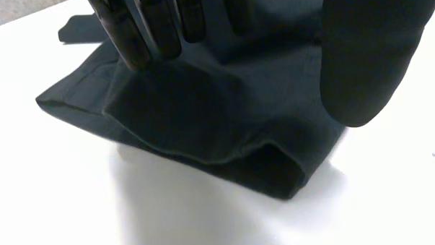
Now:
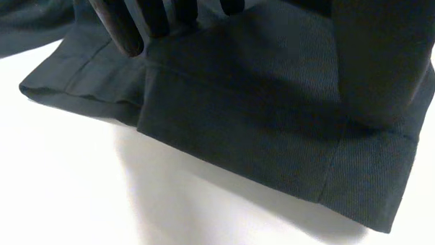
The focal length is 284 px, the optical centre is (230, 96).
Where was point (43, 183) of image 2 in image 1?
out of view
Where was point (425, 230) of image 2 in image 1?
out of view
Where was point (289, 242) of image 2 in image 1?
out of view
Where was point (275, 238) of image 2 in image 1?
out of view
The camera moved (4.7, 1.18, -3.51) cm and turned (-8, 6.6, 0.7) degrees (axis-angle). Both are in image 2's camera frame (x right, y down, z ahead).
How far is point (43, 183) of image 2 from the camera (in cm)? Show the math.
Match in image 1: out of view, so can't triangulate
Depth by eye ≈ 28.3 cm
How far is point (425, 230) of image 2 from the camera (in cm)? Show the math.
Match in image 1: out of view, so can't triangulate
Depth by eye ≈ 21.6 cm
